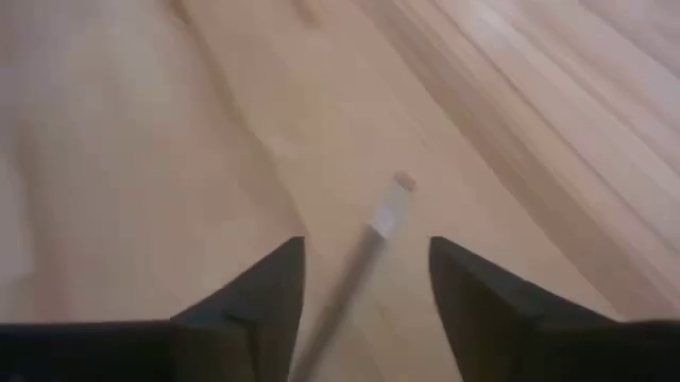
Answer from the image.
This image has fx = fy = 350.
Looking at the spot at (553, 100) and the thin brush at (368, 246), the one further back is the spot at (553, 100).
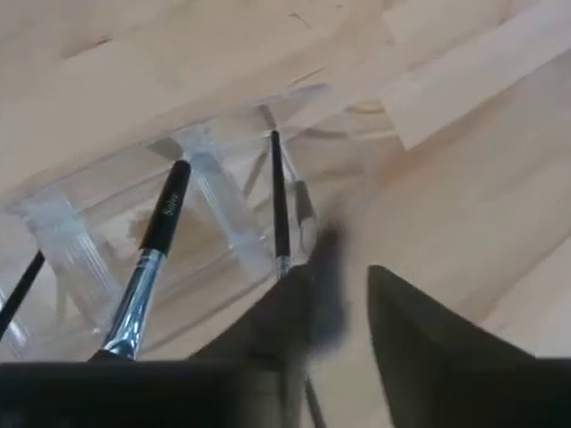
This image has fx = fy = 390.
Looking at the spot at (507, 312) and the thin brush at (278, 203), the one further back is the spot at (507, 312).
